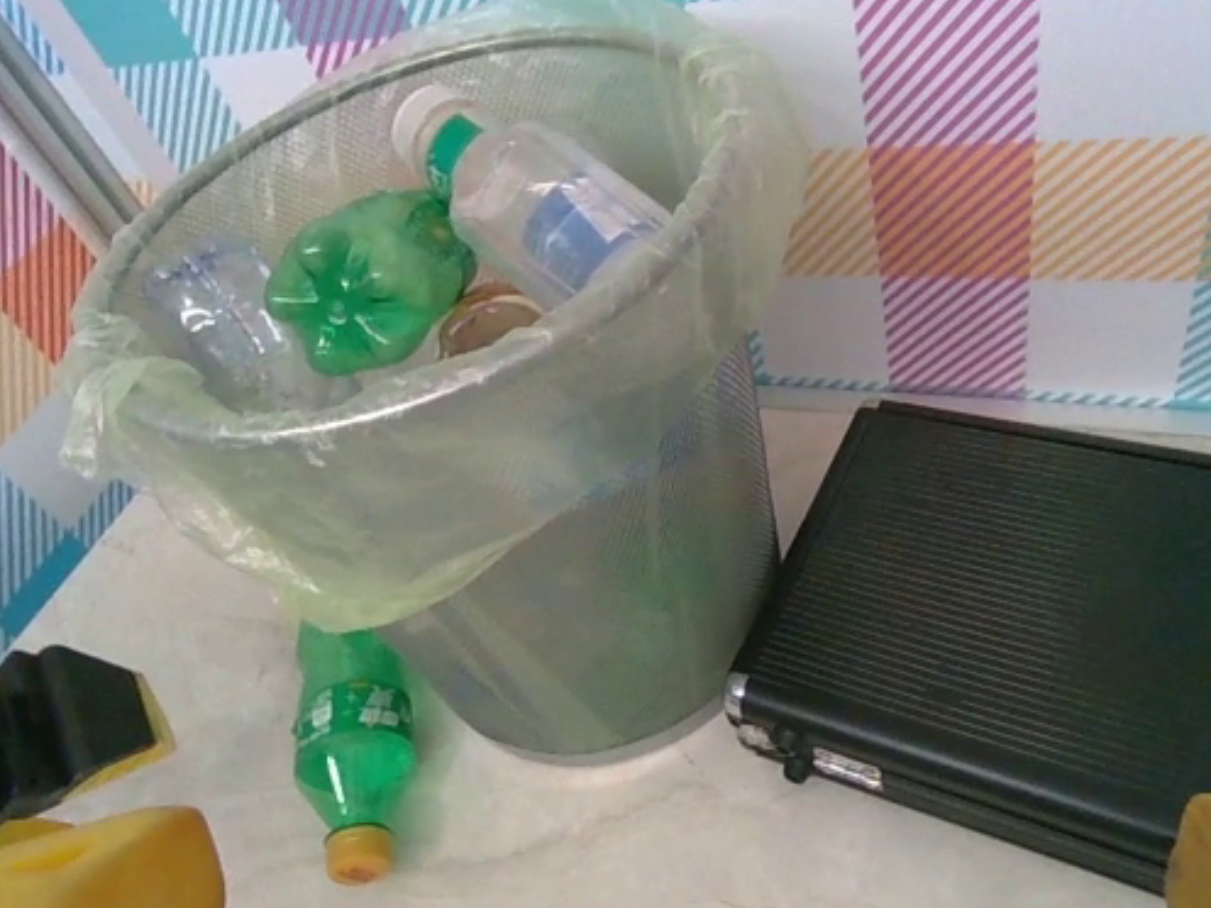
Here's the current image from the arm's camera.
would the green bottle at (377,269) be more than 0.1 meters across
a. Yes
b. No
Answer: b
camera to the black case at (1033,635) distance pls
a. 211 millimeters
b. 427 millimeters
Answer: b
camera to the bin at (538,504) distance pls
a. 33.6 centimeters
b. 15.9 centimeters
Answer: a
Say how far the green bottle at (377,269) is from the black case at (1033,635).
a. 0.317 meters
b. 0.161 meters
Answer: a
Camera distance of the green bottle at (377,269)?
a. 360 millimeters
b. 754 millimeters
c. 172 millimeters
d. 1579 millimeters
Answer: a
